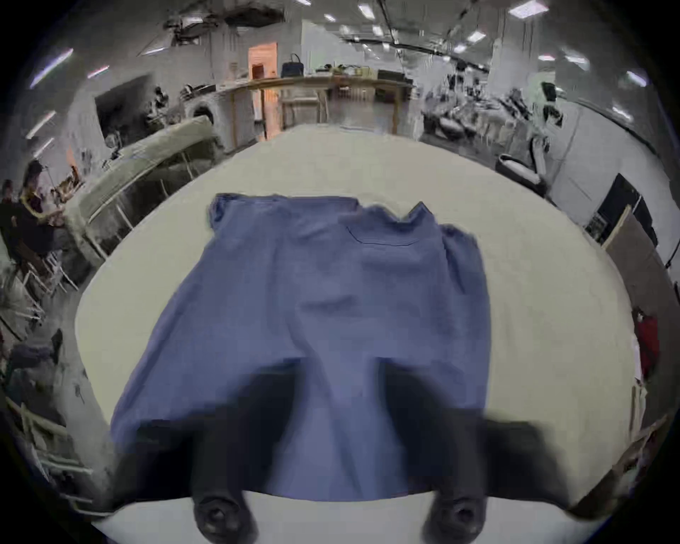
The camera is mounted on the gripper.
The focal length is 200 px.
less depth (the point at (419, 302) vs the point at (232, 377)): The point at (232, 377).
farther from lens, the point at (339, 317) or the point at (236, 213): The point at (236, 213).
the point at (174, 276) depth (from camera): 0.228 m.
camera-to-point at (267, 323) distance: 0.201 m.
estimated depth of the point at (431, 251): 0.271 m.
